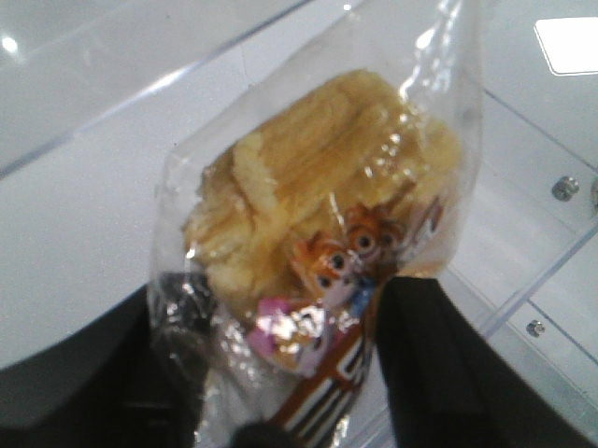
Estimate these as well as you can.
The surface at (538, 342) is how far from the surface at (261, 249)?
22.4 cm
Checking: how far is the surface at (261, 249) from my camera right now?
9.5 cm
What's the z-distance of the surface at (318, 311) from the camera?
9.2 cm
Is the surface at (491, 199) farther from the camera than the surface at (379, 291), or is it the other way around?
the surface at (491, 199)
